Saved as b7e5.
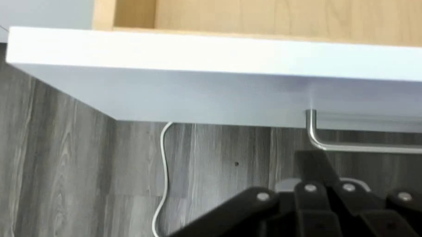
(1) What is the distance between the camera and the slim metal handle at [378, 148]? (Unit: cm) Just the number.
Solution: 23.5
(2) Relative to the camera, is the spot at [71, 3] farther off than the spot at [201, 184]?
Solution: No.
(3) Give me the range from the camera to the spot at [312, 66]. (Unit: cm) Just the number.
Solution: 17.1
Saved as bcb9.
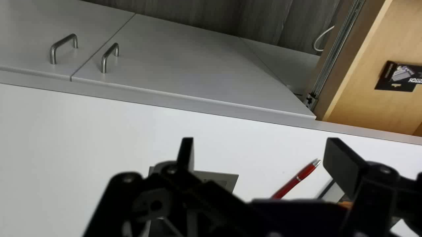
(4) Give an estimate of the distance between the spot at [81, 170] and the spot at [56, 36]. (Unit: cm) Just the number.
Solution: 31.2
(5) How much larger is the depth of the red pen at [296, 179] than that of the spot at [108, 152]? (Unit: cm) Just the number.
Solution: 7.9
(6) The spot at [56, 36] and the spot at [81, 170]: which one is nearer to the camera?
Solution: spot at [81, 170]
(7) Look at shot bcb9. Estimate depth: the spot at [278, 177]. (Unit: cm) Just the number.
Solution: 48.1
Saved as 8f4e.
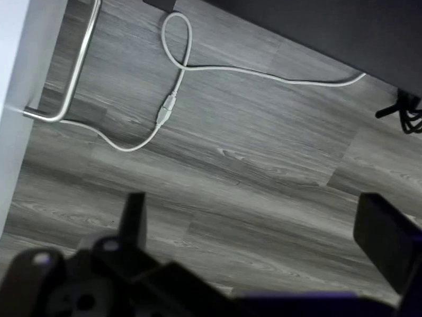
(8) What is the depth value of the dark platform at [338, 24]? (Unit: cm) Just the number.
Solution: 24.2
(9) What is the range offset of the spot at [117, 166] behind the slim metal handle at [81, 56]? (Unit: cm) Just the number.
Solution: 79.2
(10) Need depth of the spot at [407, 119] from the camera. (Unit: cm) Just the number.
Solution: 116.8
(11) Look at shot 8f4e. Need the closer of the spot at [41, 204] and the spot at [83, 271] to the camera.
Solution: spot at [83, 271]
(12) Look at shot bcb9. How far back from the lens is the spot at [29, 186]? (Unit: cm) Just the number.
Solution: 42.2
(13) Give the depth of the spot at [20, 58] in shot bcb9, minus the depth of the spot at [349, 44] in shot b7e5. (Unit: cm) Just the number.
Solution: 23.2
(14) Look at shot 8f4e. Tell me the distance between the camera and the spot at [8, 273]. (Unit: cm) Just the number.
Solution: 9.7
